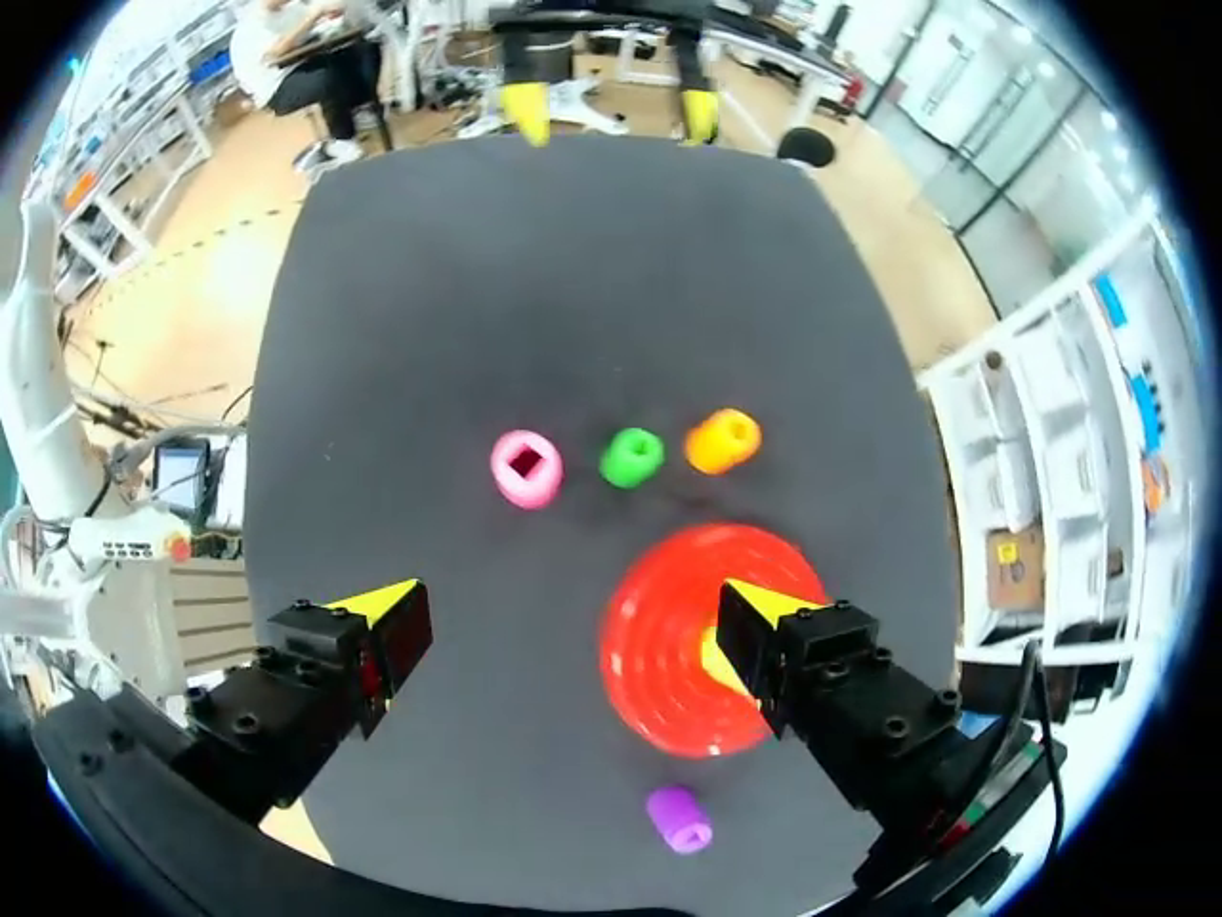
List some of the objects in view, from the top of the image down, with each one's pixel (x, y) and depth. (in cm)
1. orange cylinder: [728, 438]; 23.7 cm
2. green cylinder: [632, 455]; 22.7 cm
3. pink cylinder: [526, 467]; 22.9 cm
4. yellow block: [768, 604]; 8.2 cm
5. red plate: [657, 618]; 23.0 cm

